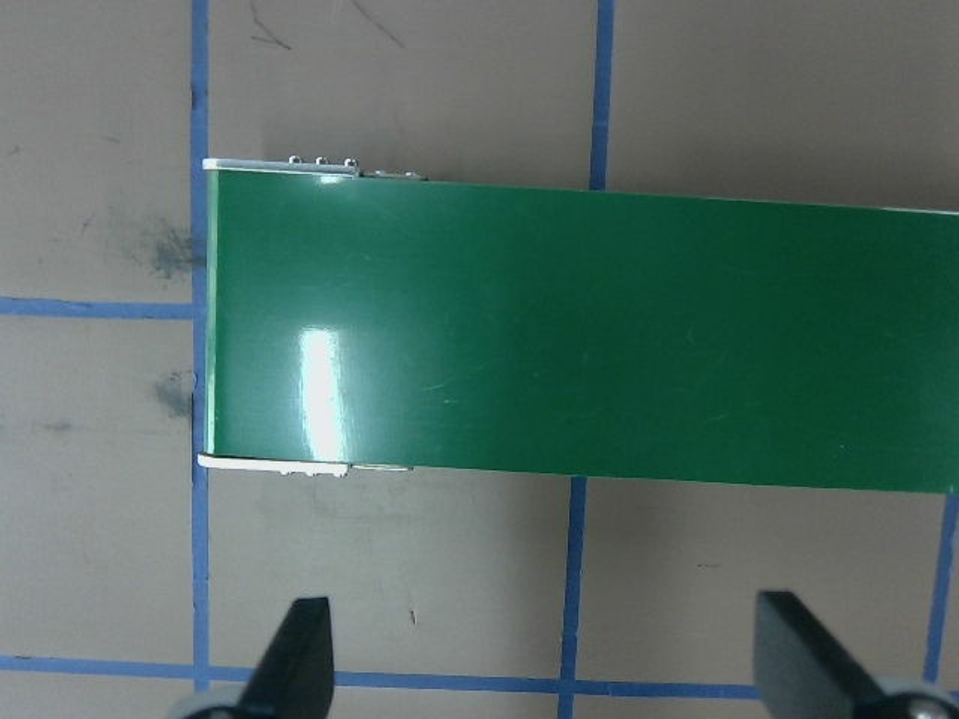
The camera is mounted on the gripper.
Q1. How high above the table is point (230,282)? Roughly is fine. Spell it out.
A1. seven centimetres

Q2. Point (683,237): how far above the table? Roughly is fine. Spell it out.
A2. seven centimetres

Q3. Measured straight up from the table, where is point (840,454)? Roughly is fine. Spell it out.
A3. seven centimetres

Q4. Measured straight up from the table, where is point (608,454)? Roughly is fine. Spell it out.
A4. seven centimetres

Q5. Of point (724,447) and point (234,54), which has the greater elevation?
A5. point (724,447)

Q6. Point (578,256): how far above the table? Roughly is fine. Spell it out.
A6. seven centimetres

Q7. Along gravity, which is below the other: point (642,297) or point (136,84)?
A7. point (136,84)

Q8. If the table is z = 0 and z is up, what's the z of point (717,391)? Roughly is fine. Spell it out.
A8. seven centimetres

